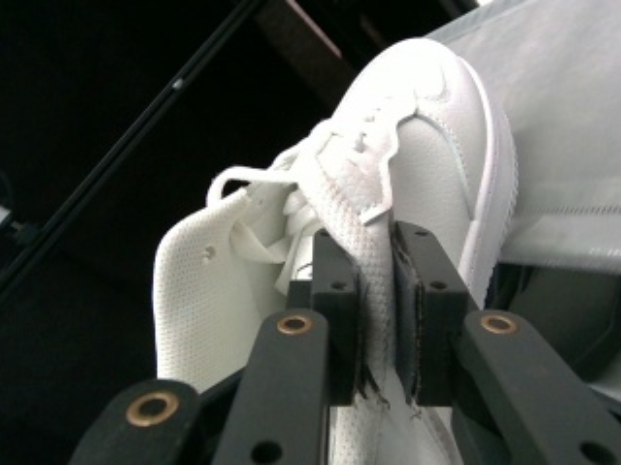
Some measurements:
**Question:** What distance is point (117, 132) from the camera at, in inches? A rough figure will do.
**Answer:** 44 inches.

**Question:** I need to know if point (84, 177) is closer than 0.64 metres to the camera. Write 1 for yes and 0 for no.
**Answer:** 0

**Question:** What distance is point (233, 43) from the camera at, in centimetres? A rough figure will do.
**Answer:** 123 centimetres.

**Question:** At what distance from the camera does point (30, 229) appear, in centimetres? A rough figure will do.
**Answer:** 100 centimetres.

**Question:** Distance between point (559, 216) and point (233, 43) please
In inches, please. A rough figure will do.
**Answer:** 48 inches.

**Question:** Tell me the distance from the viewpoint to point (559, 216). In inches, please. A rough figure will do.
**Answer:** 7 inches.

